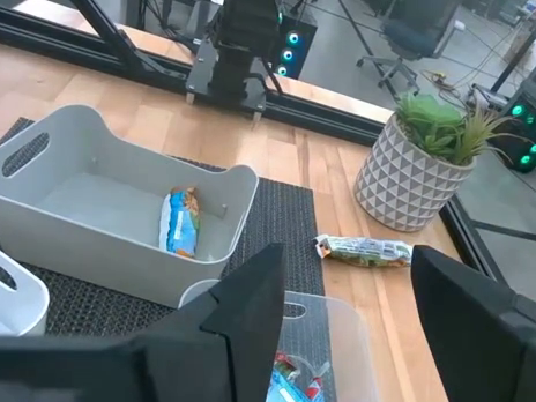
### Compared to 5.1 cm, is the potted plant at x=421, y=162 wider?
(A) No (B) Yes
B

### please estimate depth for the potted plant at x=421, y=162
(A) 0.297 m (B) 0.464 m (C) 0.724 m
B

